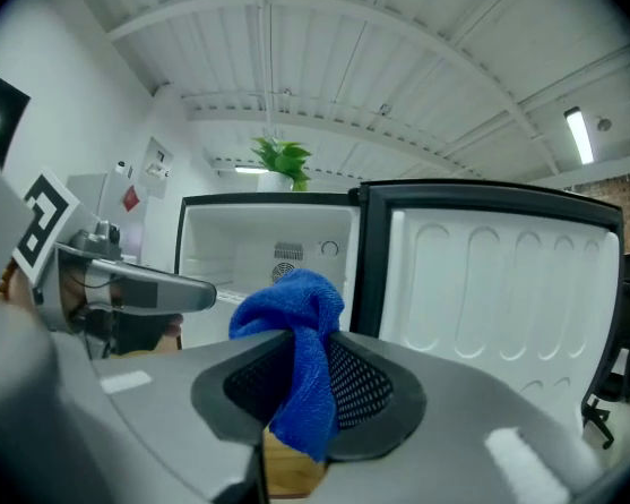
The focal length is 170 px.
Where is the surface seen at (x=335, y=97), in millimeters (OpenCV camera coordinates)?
(249, -1825, 1605)

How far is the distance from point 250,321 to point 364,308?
13.6 centimetres

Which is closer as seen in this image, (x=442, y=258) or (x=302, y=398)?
(x=302, y=398)

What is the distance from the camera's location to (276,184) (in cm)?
39.5

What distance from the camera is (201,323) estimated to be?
1.321 feet

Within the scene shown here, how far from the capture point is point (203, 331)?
1.328 feet

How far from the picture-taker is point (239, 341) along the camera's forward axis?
0.08 m

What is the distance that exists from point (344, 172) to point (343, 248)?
3.66 metres

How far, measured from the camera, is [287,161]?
1.243 feet

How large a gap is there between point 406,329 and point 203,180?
3.77m

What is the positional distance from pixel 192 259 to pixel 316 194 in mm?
339

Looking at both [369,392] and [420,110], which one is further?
[420,110]

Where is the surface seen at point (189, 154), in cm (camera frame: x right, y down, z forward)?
(-198.2, -152.5, 210.4)

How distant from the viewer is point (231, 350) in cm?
6.7

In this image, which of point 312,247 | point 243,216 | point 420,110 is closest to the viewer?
point 243,216

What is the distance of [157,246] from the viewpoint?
175.9 centimetres

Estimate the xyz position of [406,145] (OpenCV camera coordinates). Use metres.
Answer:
(1.437, -1.649, 2.222)

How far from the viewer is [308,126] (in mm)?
2001

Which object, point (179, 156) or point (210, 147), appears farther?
point (210, 147)

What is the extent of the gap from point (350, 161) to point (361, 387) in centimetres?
359.3

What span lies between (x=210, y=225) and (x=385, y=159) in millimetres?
3290

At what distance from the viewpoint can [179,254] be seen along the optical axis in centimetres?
34.0

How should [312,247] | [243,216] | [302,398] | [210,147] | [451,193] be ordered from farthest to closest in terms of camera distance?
1. [210,147]
2. [312,247]
3. [243,216]
4. [451,193]
5. [302,398]
